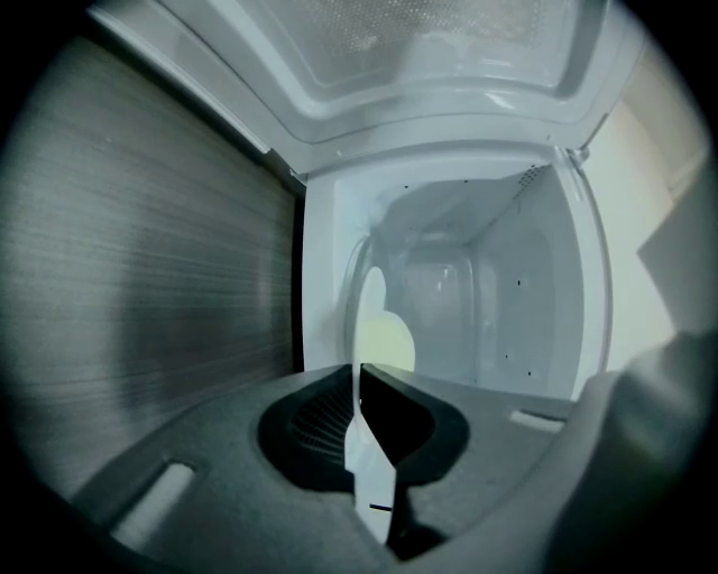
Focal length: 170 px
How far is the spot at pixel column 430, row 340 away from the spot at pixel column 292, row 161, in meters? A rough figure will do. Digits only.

0.37

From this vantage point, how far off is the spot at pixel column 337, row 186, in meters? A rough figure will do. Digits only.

0.13

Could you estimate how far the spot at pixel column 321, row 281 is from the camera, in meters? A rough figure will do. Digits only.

0.13

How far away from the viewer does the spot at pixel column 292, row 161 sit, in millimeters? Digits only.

108

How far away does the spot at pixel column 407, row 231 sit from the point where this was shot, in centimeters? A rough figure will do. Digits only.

27

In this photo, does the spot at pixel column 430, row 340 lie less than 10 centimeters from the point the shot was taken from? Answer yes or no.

no

